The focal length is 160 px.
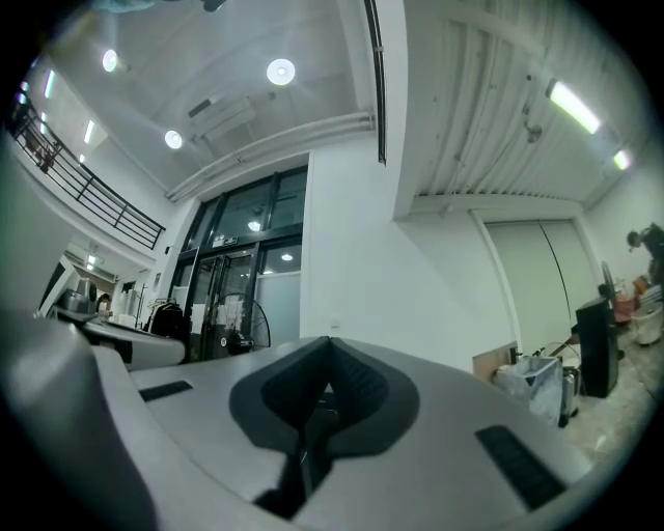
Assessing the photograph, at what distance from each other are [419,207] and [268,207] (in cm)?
264.7

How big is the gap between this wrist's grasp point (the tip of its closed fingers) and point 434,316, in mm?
1619

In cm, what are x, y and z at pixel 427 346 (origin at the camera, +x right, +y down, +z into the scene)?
(88.5, 77.6, 121.4)

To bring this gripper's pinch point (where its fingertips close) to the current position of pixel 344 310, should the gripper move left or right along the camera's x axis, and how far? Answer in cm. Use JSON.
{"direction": "right", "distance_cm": 13.5}

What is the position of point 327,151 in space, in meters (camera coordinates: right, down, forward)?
(-0.101, -2.245, 2.752)

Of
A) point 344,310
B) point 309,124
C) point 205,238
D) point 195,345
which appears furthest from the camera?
point 205,238

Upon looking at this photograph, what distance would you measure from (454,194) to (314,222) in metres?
1.915

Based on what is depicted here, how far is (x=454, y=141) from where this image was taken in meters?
1.047

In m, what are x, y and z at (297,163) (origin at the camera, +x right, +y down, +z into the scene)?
(-0.794, -2.266, 3.138)

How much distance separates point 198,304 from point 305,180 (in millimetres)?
3277

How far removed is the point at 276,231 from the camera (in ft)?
8.194

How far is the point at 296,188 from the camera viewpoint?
3.070 meters

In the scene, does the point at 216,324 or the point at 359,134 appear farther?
the point at 359,134

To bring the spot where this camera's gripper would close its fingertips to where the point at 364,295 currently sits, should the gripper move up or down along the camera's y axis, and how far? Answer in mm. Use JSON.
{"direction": "down", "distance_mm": 271}

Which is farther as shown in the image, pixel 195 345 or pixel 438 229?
pixel 195 345

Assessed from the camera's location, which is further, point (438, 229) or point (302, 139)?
point (302, 139)

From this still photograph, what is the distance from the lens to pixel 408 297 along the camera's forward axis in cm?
143.9

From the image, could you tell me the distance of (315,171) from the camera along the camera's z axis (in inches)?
100.33

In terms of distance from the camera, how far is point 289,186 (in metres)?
3.167

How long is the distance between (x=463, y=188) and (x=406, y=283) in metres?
1.493

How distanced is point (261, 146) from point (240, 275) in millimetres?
2900

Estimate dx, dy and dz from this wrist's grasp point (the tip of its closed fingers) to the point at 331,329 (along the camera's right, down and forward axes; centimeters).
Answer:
(-0.2, 61.0, 139.1)

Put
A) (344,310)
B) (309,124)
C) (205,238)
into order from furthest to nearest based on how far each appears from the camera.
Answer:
(205,238) > (309,124) > (344,310)

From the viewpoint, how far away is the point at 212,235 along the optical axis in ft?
10.328

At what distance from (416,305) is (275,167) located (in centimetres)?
385.1

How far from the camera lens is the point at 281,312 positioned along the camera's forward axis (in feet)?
6.614

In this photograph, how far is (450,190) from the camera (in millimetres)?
1594
